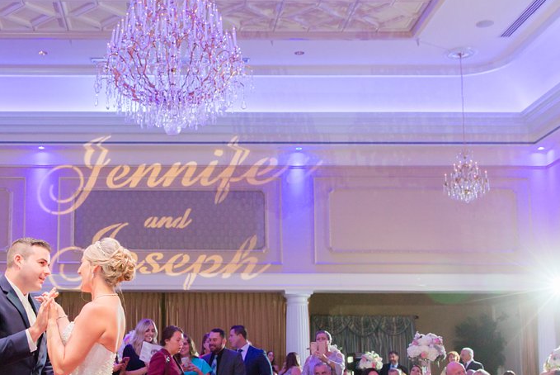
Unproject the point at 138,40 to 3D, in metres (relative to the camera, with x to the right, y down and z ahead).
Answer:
(-1.22, -1.26, 7.13)

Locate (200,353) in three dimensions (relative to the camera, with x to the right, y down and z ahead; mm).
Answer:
(-1253, 2616, 12723)

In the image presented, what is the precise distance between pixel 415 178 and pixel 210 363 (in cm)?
614

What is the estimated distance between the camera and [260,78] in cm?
1211

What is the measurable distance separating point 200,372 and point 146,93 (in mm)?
2523

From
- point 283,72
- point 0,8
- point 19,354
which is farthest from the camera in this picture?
point 283,72

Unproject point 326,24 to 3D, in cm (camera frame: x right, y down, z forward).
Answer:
(53, -198, 1049)

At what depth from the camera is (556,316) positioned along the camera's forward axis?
514 inches

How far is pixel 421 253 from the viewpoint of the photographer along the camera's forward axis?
43.5 ft

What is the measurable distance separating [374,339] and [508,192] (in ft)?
14.1

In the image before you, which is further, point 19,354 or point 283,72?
point 283,72

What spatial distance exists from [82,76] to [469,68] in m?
5.44

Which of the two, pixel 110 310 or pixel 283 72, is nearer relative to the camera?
pixel 110 310

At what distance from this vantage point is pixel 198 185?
13053 millimetres

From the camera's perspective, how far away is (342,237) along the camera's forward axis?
13214mm

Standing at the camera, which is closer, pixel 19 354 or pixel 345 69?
pixel 19 354

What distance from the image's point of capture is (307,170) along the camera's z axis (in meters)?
13.3

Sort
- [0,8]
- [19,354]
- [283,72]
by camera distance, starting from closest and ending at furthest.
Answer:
[19,354], [0,8], [283,72]

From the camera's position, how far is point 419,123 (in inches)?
507

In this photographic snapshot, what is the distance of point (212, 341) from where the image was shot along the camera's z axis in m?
8.13

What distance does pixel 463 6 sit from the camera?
10130mm

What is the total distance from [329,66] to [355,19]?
58.7 inches

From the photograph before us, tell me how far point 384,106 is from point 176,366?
7.50 metres
